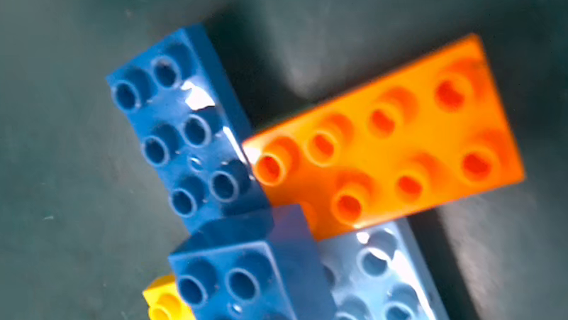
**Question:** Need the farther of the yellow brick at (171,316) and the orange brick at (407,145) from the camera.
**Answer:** yellow brick

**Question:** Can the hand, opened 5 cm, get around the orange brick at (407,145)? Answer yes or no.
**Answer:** Yes

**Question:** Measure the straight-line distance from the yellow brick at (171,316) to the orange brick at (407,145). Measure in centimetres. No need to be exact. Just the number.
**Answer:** 10

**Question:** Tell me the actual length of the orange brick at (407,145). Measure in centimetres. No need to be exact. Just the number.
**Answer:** 6

